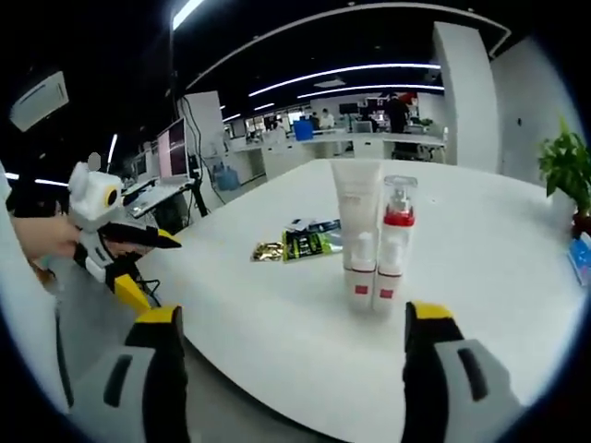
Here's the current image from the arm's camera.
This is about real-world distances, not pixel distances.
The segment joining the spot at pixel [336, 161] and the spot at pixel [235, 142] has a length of 12.5 feet.
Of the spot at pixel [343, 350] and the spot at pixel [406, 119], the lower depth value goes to the spot at pixel [343, 350].
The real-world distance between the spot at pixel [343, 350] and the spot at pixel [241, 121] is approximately 18.9 feet.
